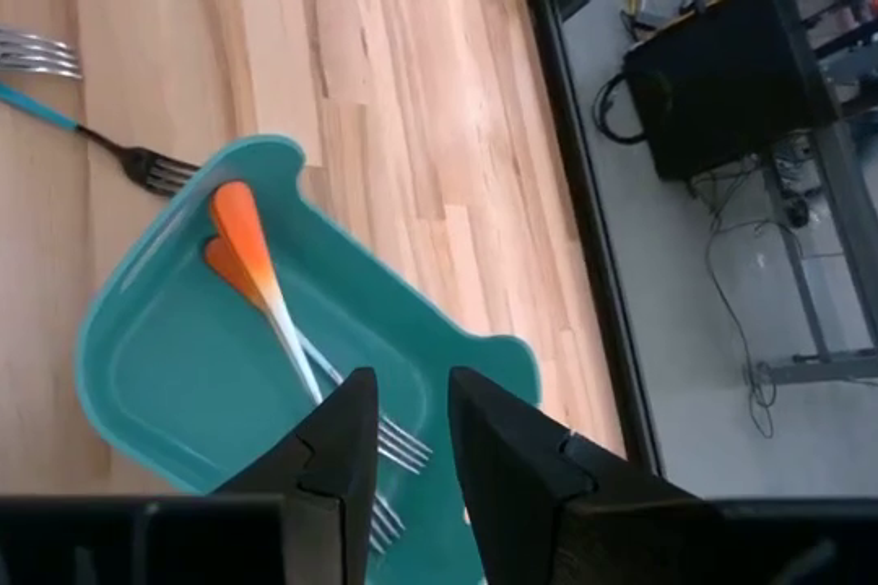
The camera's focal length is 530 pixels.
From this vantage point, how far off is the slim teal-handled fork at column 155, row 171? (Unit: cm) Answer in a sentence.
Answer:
The distance between the lens and the slim teal-handled fork at column 155, row 171 is 27.3 cm.
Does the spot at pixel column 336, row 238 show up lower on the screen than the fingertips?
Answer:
No.
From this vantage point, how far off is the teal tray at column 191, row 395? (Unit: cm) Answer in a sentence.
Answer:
The distance between the lens and the teal tray at column 191, row 395 is 25.6 cm.
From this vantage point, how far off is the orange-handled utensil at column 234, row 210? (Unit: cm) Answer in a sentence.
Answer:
The distance between the lens and the orange-handled utensil at column 234, row 210 is 24.2 cm.
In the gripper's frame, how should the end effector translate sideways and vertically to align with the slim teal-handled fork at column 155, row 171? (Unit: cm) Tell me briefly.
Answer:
Shift 12.3 cm to the left and 2.1 cm up.
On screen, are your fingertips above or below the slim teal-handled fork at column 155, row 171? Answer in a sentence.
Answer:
The fingertips appear below the slim teal-handled fork at column 155, row 171 in the 2D image.
